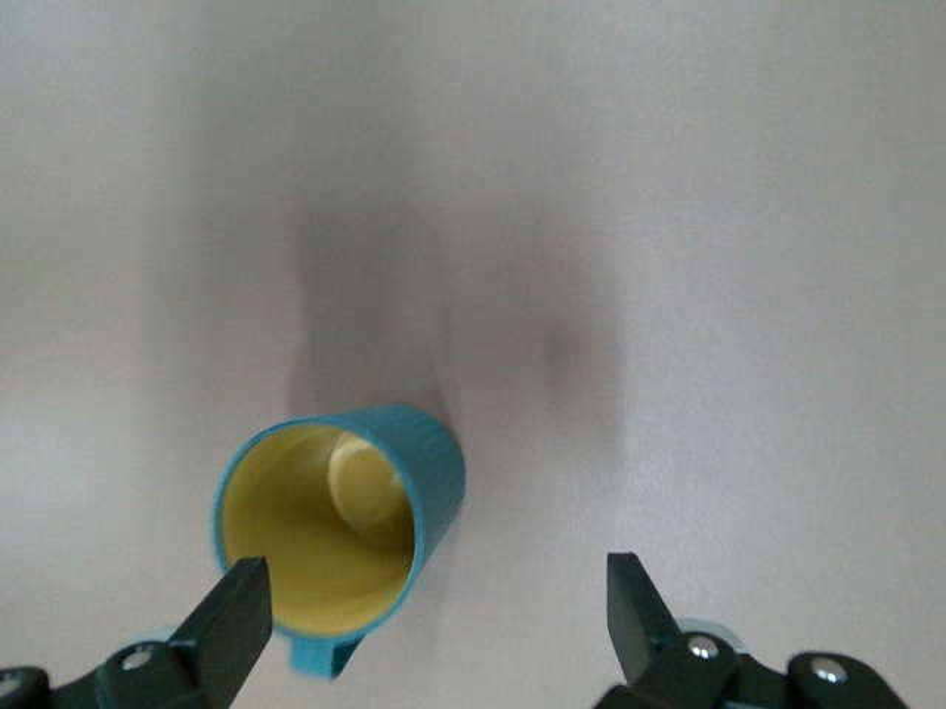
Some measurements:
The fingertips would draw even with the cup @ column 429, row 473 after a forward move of 69 millimeters.
